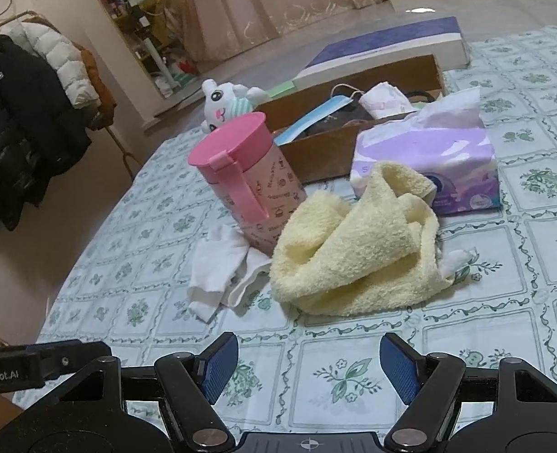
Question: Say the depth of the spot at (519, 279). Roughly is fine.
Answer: 20 cm or so.

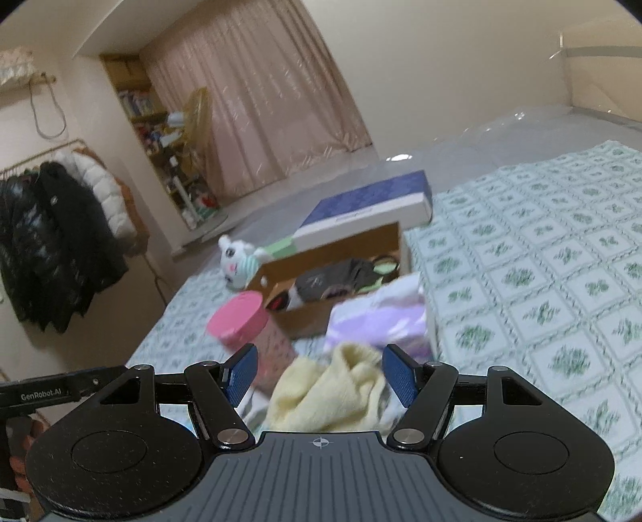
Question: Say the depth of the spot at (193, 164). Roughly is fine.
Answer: 224 cm or so.

